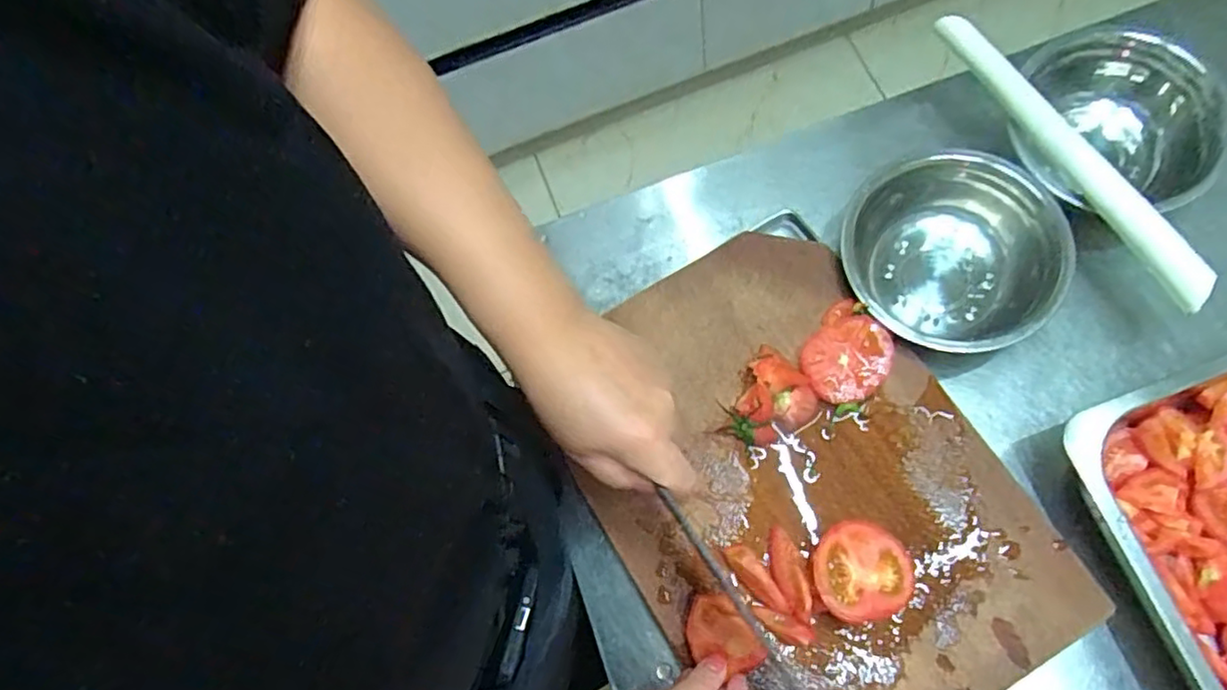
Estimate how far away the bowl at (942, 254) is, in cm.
53.8
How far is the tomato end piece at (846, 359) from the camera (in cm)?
51.3
